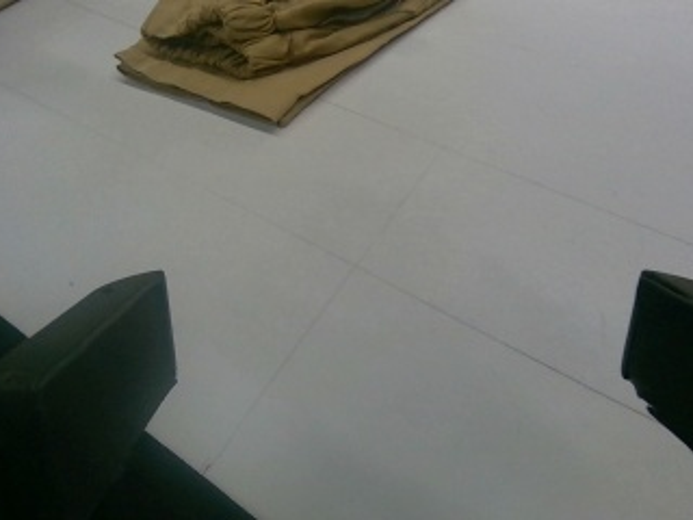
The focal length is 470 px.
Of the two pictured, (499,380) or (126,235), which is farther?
(126,235)

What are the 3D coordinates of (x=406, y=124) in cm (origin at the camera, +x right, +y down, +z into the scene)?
(3.5, -7.9, 27.5)

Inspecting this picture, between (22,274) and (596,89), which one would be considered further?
(596,89)

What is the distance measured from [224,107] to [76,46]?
0.139m

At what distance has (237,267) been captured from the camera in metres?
0.229

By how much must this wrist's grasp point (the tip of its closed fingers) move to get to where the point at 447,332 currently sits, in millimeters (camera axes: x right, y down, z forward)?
(33, 23, 91)

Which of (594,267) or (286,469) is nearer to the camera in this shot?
(286,469)

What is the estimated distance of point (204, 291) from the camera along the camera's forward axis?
0.731 feet

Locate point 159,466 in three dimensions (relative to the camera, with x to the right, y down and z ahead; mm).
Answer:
(-72, 80, 181)

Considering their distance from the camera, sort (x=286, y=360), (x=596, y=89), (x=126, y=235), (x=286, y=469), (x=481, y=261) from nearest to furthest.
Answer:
1. (x=286, y=469)
2. (x=286, y=360)
3. (x=481, y=261)
4. (x=126, y=235)
5. (x=596, y=89)

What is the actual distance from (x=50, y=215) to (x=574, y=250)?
0.271m

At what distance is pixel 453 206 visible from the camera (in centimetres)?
24.0

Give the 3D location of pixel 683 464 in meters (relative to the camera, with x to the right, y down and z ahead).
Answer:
(0.124, 0.075, 0.169)

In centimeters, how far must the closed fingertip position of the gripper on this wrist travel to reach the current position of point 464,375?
9.7

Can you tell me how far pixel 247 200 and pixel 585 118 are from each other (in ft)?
0.652

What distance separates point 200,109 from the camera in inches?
11.56

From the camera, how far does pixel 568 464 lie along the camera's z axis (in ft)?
0.564

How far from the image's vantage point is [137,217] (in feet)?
0.820

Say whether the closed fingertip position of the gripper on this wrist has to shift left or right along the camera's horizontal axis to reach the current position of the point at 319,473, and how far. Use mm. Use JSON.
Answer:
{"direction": "left", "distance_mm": 21}

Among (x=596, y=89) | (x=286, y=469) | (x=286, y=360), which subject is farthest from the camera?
(x=596, y=89)

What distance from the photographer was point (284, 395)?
0.193 m

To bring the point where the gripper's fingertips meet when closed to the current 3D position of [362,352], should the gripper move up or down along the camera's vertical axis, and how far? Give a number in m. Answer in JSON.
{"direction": "down", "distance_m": 0.031}

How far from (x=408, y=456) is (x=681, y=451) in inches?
3.99

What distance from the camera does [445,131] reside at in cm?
27.0

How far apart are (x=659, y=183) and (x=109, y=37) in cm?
37.1

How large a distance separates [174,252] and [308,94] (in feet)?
0.415

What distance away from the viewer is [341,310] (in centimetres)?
21.2
